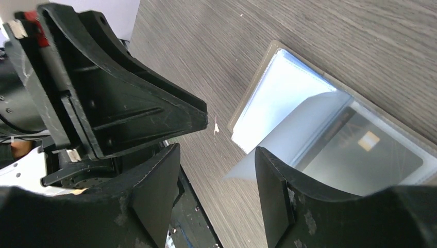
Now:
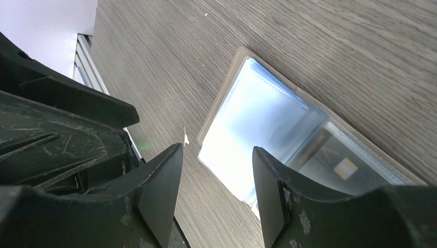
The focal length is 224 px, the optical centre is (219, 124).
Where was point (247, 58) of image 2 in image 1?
[279, 49]
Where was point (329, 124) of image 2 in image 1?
[353, 103]
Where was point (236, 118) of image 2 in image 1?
[266, 104]
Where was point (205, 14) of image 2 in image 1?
[241, 15]
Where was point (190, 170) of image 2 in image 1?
[219, 156]
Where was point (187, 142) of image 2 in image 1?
[217, 131]
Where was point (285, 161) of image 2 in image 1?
[311, 140]
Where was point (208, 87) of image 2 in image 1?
[240, 78]
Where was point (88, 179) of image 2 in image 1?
[122, 164]
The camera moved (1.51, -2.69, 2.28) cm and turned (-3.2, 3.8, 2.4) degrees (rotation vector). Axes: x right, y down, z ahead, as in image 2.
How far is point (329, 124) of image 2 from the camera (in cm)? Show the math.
In image 1: (353, 103)
Lens distortion: small
With the camera's turn undone = (353, 103) rotated by (3.2, -3.8, -2.4) degrees = (333, 86)
Disparity in y = 86 - 124 = -38 px
Pixels from centre = 86 - 124 = -38 px
Depth = (focal length × move down - pixels from centre × move ahead) / disparity = (224 × (-2.69) - (-38) × 2.28) / (-38) = (-602.56 - (-86.64)) / (-38) = -515.92 / (-38) = 13.6 cm
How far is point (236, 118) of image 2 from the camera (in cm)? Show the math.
In image 1: (266, 104)
Lens distortion: small
With the camera's turn undone = (266, 104) rotated by (3.2, -3.8, -2.4) degrees = (250, 90)
Disparity in y = 90 - 118 = -28 px
Pixels from centre = 90 - 124 = -34 px
Depth = (focal length × move down - pixels from centre × move ahead) / disparity = (224 × (-2.69) - (-34) × 2.28) / (-28) = (-602.56 - (-77.52)) / (-28) = -525.04 / (-28) = 18.8 cm
